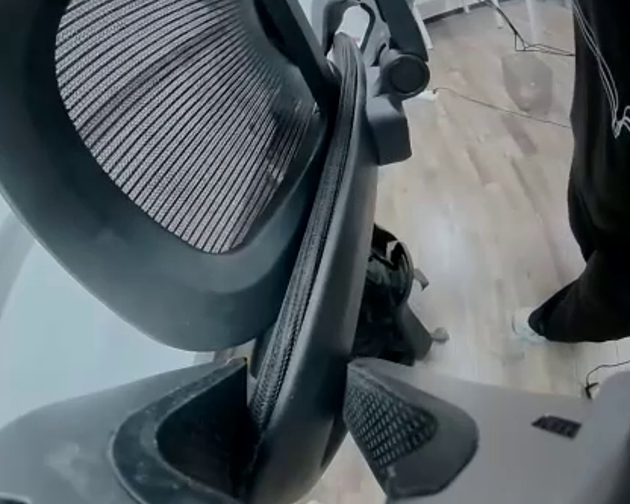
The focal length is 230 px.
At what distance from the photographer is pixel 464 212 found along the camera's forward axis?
1.021 m

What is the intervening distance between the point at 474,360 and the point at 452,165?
0.997 meters

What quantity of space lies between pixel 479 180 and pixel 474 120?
1.723 ft

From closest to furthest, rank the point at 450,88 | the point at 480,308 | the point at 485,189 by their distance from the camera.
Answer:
the point at 480,308
the point at 485,189
the point at 450,88

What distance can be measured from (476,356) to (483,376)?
80 millimetres

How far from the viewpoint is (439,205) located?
1106 millimetres

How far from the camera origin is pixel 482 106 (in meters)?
1.212

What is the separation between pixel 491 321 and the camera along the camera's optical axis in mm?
775

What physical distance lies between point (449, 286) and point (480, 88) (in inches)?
60.02

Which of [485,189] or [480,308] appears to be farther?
[485,189]

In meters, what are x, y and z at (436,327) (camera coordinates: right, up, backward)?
(0.508, -0.312, -0.881)

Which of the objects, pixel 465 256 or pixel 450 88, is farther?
pixel 450 88

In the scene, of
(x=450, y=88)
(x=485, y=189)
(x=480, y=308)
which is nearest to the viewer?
(x=480, y=308)

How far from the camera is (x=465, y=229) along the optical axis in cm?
98.5

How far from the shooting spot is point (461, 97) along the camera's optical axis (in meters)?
1.336

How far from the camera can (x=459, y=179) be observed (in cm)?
110.3

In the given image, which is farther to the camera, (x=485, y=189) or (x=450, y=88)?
(x=450, y=88)

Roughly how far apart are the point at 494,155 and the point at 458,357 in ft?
3.486

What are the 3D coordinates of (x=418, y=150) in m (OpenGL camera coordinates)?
(0.663, 0.634, -1.326)

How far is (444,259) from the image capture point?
3.229 ft

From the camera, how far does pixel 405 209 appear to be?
3.946 ft

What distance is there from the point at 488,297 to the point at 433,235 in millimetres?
378

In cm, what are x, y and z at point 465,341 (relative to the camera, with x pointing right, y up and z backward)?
(59.6, -34.9, -79.6)
